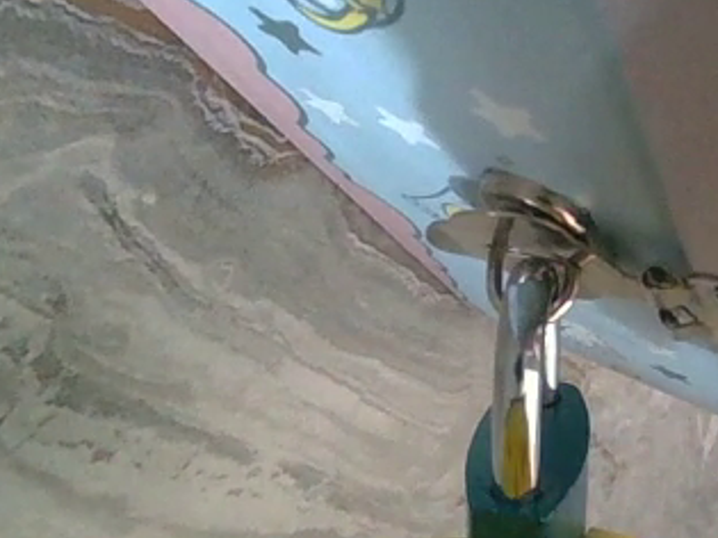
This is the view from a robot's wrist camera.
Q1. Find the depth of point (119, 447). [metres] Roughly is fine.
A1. Roughly 0.12 m.

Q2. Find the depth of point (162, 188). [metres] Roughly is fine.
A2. Roughly 0.11 m.

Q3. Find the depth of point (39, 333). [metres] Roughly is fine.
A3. Roughly 0.10 m.

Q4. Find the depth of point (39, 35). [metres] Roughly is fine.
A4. Roughly 0.09 m.

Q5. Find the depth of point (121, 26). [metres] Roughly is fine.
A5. Roughly 0.10 m.

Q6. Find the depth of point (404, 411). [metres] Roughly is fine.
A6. Roughly 0.17 m.

